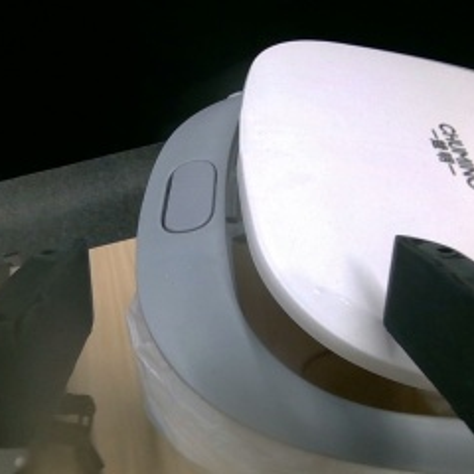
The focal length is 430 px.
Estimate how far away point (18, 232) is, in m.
1.447
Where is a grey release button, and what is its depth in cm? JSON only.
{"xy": [190, 188], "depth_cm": 17.5}
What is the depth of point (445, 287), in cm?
7.9
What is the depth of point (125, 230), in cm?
140.4
